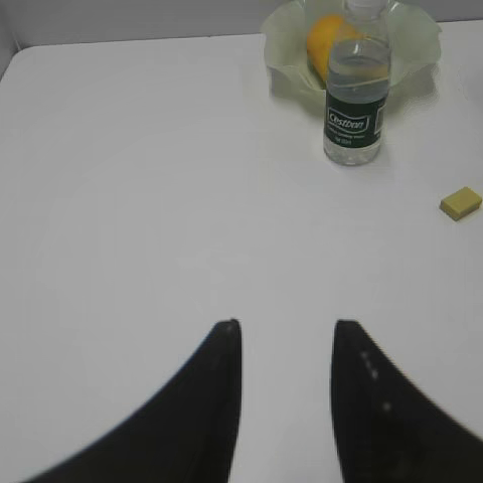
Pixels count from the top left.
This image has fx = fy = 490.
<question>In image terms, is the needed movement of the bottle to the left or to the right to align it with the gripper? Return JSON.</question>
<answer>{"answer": "left"}</answer>
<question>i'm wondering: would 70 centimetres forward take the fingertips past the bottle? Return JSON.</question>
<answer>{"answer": true}</answer>
